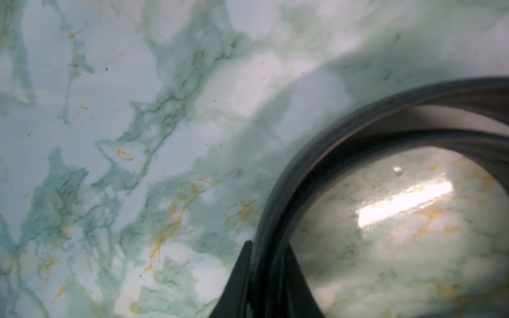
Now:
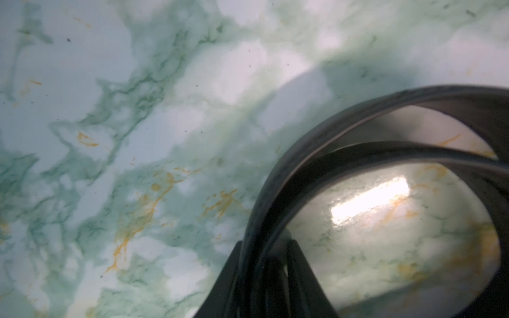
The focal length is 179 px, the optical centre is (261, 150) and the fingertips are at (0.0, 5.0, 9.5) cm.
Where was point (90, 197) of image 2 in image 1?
[128, 206]
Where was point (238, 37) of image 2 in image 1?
[251, 50]
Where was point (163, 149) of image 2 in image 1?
[187, 162]
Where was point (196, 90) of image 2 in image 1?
[214, 105]
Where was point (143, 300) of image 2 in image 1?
[176, 299]
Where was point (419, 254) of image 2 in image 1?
[463, 274]
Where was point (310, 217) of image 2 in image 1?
[332, 229]
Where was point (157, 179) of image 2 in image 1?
[183, 189]
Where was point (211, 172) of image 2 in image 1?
[231, 182]
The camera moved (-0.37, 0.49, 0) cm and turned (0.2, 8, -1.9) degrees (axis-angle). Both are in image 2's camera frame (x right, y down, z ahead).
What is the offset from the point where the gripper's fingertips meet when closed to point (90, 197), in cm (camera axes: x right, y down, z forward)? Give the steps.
Match in image 1: (128, 206)
Lens distortion: small, but non-square pixels can throw off triangulation
Depth ≈ 9.6 cm
Right of the camera ≈ -9.3 cm
Down from the camera ≈ 2.4 cm
From the fingertips = (right, down, depth) − fingertips = (-9.3, 2.4, 9.6) − (0.0, 5.0, 9.5) = (-9.3, -2.6, 0.1) cm
Would closing now pinch that exact spot? no
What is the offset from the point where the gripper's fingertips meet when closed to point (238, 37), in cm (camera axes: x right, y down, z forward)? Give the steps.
Match in image 1: (251, 50)
Lens distortion: small
With the camera's turn undone = (251, 50) rotated by (-0.2, -8, 1.9) degrees = (229, 48)
Shift in y = 48 − 37 = 11 px
Pixels from centre = 48 − 150 = -102 px
Depth = (focal length × move down − pixels from centre × move ahead) / shift = (179 × 0.49 − (-102) × 0) / 11 = (87.71 − 0) / 11 = 87.71 / 11 = 8.0 cm
Right of the camera ≈ -1.0 cm
Down from the camera ≈ -4.8 cm
From the fingertips = (right, down, depth) − fingertips = (-1.0, -4.8, 8.0) − (0.0, 5.0, 9.5) = (-1.0, -9.8, -1.5) cm
Would closing now pinch that exact spot? no
